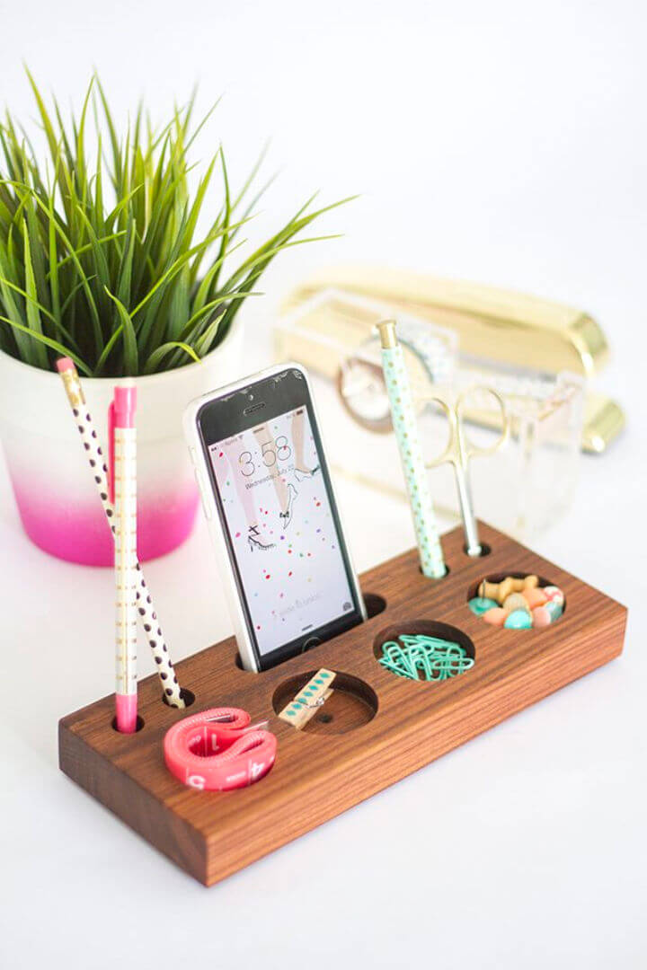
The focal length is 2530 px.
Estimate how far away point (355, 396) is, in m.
1.211
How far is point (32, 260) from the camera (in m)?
1.053
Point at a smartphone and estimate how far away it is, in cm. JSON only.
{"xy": [271, 515], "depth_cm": 102.5}
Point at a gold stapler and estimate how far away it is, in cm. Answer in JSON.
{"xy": [474, 327], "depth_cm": 131.0}
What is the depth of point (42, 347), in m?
1.063
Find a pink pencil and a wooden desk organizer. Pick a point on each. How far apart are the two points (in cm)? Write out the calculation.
Pink pencil: at (123, 550), depth ≈ 95.6 cm
Wooden desk organizer: at (350, 718), depth ≈ 101.4 cm
Gap across the image ≈ 11.1 cm
Depth gap = 101.4 − 95.6 = 5.8 cm
Total distance = √(gap across the image² + depth gap²) = √(11.1² + 5.8²) = 12.5 cm
